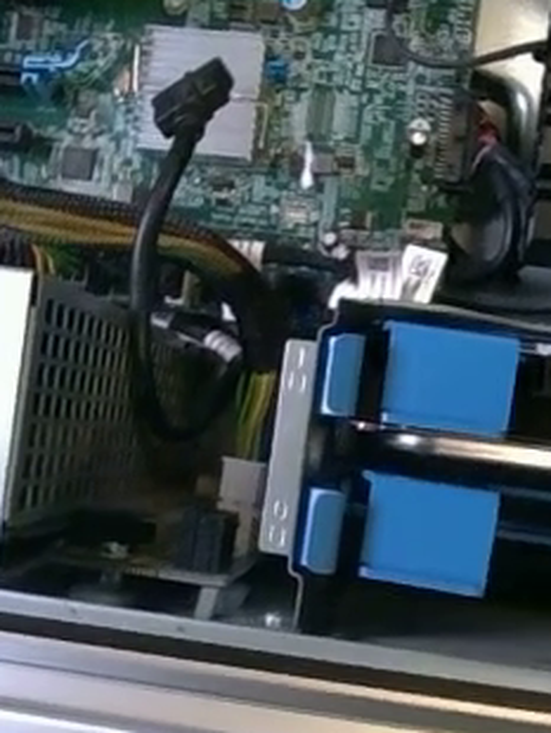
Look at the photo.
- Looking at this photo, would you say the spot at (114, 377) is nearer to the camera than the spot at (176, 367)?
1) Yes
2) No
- 1
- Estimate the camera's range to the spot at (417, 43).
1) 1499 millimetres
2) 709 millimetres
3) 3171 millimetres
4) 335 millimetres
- 4
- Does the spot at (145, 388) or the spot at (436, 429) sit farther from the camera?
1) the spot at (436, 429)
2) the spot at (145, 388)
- 2
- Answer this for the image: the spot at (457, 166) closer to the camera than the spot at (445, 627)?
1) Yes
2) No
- 2
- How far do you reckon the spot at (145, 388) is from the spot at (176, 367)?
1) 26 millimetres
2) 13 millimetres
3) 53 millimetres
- 3
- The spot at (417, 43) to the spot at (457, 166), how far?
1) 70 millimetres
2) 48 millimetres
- 2
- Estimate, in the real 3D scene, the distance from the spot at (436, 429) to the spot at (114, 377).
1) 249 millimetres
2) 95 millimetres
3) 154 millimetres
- 2
